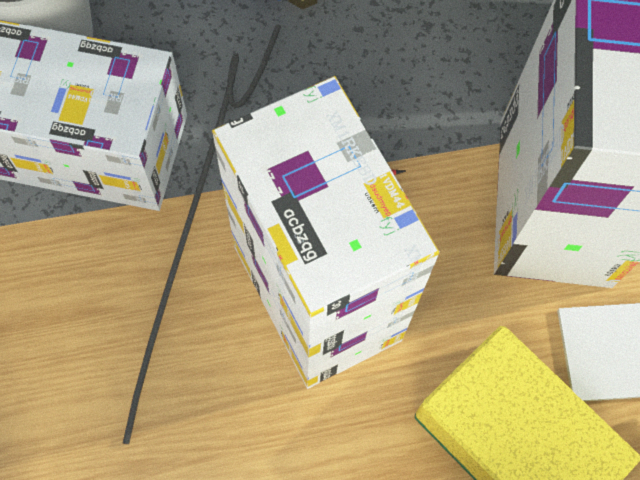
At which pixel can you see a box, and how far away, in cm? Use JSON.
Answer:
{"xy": [323, 229], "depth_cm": 38.8}

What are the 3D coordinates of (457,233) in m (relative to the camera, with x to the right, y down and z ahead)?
(0.083, -0.004, 0.554)

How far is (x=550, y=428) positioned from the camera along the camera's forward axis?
1.555ft

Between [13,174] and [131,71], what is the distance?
0.345 ft

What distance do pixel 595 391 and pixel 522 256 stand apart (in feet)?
0.288

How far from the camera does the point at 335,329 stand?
1.379 feet

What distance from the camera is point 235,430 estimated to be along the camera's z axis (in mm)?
509

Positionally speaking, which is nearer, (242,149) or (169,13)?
(242,149)

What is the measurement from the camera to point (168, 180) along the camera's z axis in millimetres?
562

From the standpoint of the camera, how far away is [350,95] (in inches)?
23.06

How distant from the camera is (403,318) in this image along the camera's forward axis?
474 mm

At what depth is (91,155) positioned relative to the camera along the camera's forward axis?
1.624ft

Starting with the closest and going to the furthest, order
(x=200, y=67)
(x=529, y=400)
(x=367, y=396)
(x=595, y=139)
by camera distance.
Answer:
(x=595, y=139) < (x=529, y=400) < (x=367, y=396) < (x=200, y=67)

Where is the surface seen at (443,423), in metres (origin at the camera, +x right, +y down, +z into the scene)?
(0.064, 0.095, 0.474)

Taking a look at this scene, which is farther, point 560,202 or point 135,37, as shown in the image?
point 135,37

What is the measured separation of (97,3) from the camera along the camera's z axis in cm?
60.6

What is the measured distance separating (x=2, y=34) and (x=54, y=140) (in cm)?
7.4

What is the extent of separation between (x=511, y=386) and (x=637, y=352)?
9.4cm
